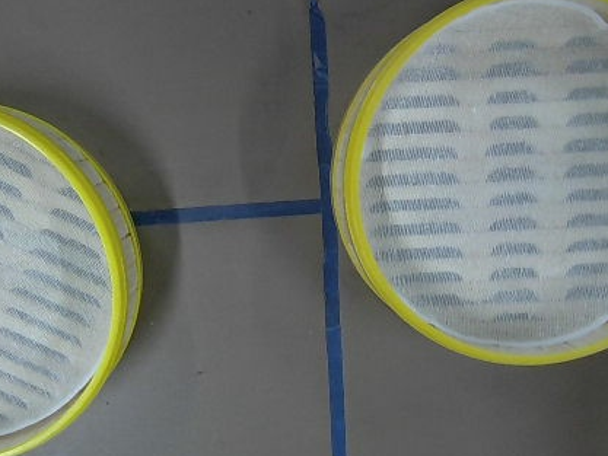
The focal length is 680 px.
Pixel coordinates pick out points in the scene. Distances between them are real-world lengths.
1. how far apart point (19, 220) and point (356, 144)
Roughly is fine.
21 cm
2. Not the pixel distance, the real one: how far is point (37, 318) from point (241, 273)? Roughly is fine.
Around 13 cm.
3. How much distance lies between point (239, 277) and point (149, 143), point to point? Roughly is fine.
Roughly 11 cm.
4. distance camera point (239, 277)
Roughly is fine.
I'd say 45 cm.
